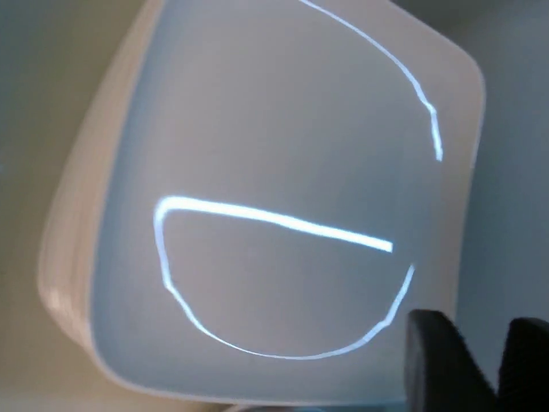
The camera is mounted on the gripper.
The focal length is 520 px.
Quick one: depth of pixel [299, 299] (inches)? approx. 10.3 inches
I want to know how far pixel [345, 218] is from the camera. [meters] approx. 0.282 meters
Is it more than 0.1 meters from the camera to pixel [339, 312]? yep
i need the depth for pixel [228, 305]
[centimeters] approx. 24.2 centimeters
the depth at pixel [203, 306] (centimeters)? approx. 23.5 centimeters
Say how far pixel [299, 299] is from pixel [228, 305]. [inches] approx. 1.5 inches
